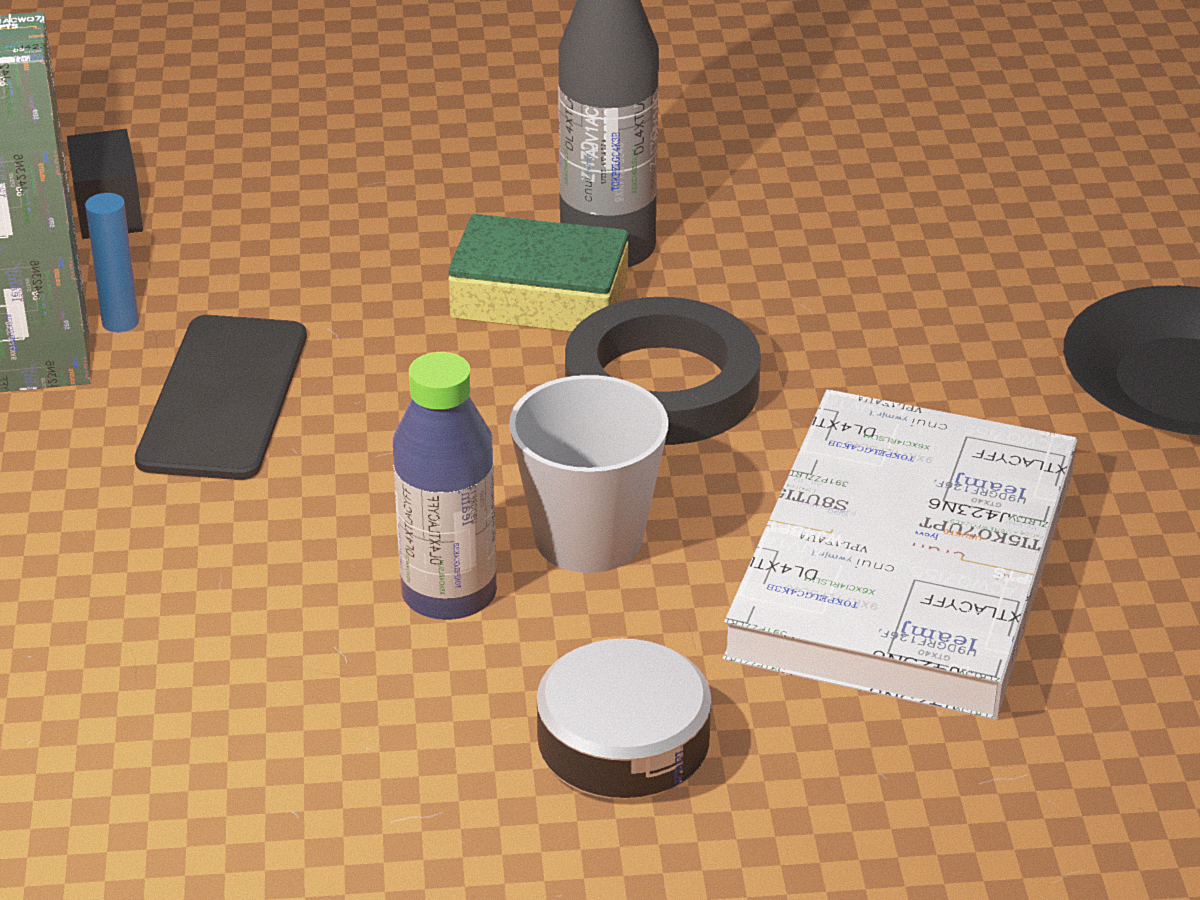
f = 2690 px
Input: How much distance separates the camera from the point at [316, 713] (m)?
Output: It's roughly 1.3 meters from the lens.
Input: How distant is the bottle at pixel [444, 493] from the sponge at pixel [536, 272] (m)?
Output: About 0.3 meters, straight-line.
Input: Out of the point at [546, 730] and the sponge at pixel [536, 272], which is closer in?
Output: It looks like the point at [546, 730] is nearer.
